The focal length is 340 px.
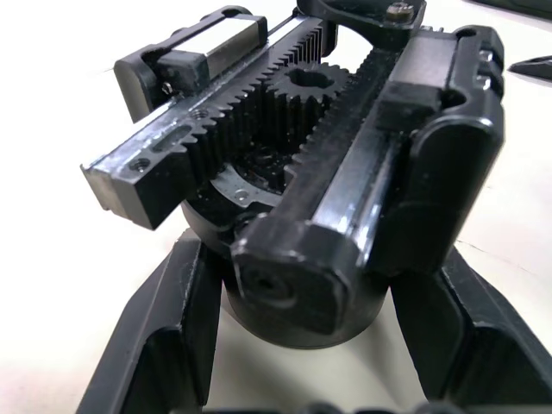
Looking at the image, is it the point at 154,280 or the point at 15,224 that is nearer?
the point at 154,280

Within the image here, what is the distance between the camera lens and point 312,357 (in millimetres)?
87

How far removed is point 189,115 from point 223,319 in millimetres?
57

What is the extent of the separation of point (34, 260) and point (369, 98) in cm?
11.0

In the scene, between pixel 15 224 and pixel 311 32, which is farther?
pixel 15 224

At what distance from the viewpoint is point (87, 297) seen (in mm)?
97

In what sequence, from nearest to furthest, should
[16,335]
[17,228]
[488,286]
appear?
[488,286]
[16,335]
[17,228]

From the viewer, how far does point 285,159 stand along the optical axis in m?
0.071

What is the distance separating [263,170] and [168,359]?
39 millimetres

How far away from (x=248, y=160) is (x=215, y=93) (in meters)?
0.015

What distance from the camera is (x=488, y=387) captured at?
0.195 ft

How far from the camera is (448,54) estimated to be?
61mm

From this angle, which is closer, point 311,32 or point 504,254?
point 311,32

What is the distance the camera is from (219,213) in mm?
64

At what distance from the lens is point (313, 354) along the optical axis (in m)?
0.087

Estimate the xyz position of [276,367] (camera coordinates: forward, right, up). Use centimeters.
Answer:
(8.5, 0.0, -4.1)

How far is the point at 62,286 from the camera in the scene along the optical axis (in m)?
0.100

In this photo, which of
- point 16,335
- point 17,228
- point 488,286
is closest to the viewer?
point 488,286

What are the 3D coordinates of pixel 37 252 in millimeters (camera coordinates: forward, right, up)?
(109, -77, -15)

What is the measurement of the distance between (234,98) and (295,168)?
0.021 m

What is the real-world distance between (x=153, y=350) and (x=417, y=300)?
0.053 meters

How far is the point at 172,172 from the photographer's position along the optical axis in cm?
5.5

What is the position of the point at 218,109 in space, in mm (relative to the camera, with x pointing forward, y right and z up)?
(61, -10, 17)
